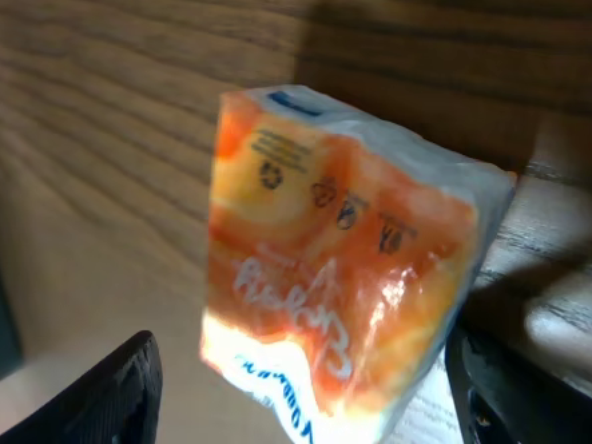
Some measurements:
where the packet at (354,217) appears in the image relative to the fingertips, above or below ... above
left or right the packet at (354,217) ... right
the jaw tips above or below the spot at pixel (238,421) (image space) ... above
